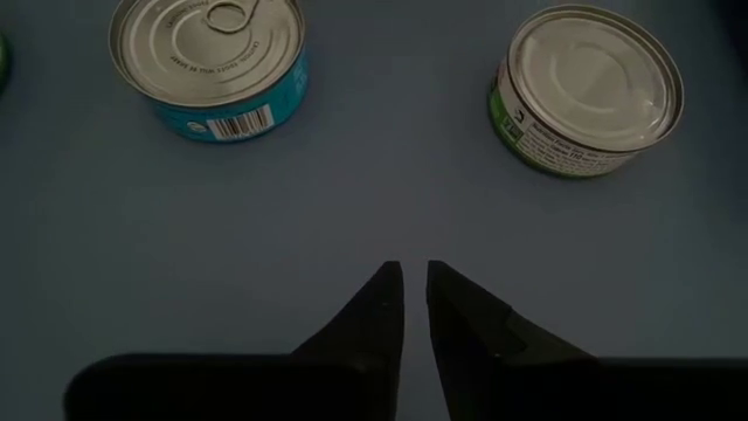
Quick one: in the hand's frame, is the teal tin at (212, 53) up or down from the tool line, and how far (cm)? 6 centimeters up
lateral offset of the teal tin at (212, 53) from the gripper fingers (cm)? 9 centimeters to the left
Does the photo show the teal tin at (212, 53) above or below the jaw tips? above
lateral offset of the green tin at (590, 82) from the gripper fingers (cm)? 9 centimeters to the right
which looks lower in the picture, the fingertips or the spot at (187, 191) the fingertips
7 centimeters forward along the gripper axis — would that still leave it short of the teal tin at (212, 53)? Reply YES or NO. YES
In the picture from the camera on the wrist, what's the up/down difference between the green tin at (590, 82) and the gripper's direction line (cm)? 5 centimeters up
